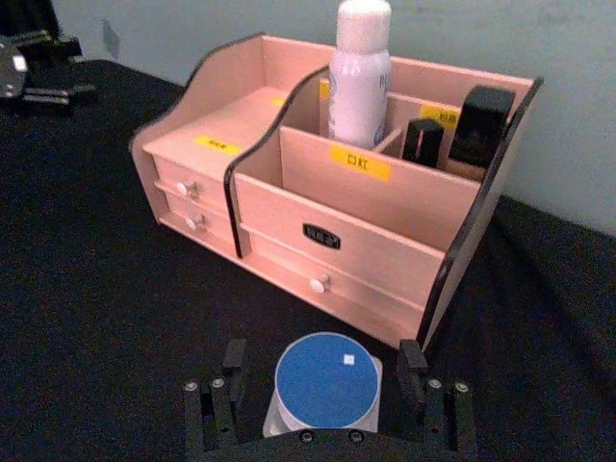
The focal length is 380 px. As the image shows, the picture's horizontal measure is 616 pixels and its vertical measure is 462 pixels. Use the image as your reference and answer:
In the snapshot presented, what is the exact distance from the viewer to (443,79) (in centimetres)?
31.9

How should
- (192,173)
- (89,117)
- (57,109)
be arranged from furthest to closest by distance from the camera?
(89,117) → (57,109) → (192,173)

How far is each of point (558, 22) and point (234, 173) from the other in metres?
0.29

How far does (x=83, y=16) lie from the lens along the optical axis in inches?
31.20

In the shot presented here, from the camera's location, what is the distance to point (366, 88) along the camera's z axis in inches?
10.41

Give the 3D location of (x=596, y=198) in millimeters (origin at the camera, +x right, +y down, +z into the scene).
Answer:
(277, -31, 357)

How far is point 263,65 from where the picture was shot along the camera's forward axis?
0.42 m

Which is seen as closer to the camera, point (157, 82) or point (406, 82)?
point (406, 82)

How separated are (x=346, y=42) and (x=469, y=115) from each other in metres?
0.09

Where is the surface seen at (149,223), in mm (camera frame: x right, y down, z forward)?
(-159, -7, 386)

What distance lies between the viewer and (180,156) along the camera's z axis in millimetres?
320

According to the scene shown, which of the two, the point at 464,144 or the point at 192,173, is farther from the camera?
the point at 192,173

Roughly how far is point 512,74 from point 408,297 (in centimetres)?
24.9

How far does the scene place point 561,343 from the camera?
0.26m

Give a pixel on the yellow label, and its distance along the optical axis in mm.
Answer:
(358, 162), 278 mm

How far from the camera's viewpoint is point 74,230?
0.38m

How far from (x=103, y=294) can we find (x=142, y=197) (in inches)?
5.47

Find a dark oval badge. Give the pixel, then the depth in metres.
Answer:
(320, 235), 0.259 metres

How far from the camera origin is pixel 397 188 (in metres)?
0.27
